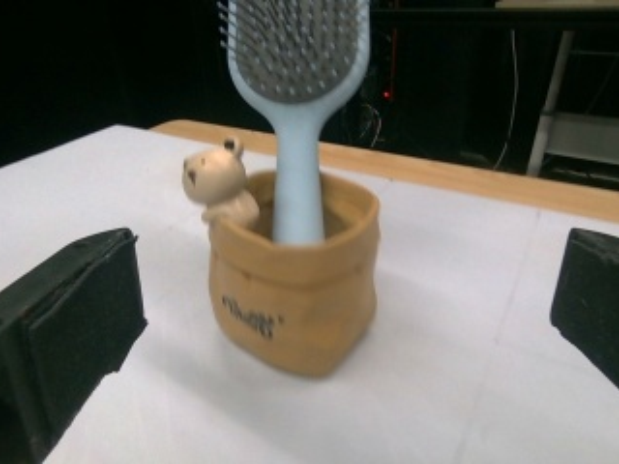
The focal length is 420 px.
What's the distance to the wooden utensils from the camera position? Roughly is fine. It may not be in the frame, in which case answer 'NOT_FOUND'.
NOT_FOUND
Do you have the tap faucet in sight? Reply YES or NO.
NO
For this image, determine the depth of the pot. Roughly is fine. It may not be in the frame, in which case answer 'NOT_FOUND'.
about 17 centimeters
